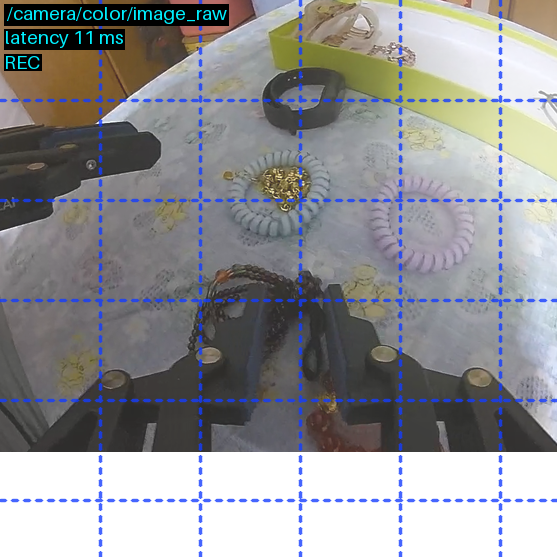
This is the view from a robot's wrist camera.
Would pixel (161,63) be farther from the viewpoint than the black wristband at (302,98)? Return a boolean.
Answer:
True
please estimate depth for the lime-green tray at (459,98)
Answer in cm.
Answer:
15.2 centimeters
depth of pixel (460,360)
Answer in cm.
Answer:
10.2 centimeters
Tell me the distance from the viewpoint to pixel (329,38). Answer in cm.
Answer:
22.1 centimeters
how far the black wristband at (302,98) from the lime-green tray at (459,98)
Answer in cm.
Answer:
10.8 centimeters
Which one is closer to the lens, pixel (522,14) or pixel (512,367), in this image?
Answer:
Pixel (512,367)
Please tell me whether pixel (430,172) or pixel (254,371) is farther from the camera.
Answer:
Pixel (430,172)
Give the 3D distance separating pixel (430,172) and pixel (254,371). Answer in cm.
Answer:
13.6 centimeters
